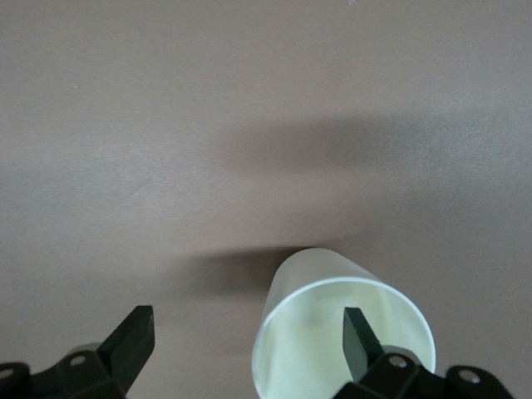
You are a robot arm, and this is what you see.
### Compute the x-y correction (end-effector frame, no approach) needed to point the gripper at the white cup.
[A] left by 0.03 meters, down by 0.03 meters
[B] left by 0.03 meters, up by 0.03 meters
[C] right by 0.03 meters, down by 0.03 meters
[D] right by 0.03 meters, up by 0.03 meters
[C]

### How far past the fingertips, in the pointing direction, is the white cup? Roughly is fine.
0.01 meters

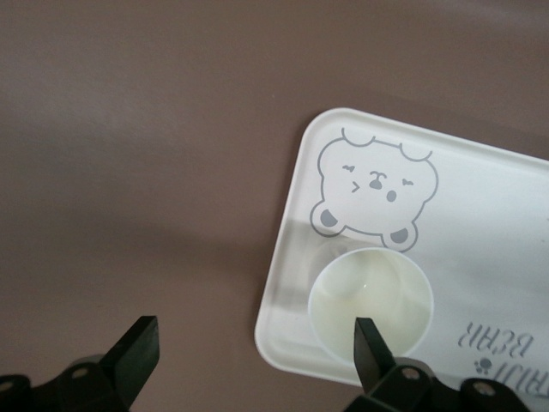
### How far past the fingertips, in the pointing direction, is the white cup?
[A] 1.00 meters
[B] 0.49 meters
[C] 0.11 meters
[D] 0.24 meters
[C]

